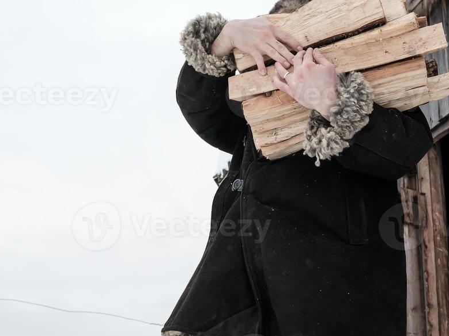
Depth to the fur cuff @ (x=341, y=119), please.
106.0 cm
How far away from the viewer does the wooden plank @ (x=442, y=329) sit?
240.0 cm
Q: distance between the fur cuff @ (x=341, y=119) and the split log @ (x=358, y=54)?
16.5 cm
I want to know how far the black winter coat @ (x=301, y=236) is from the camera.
113.2 cm
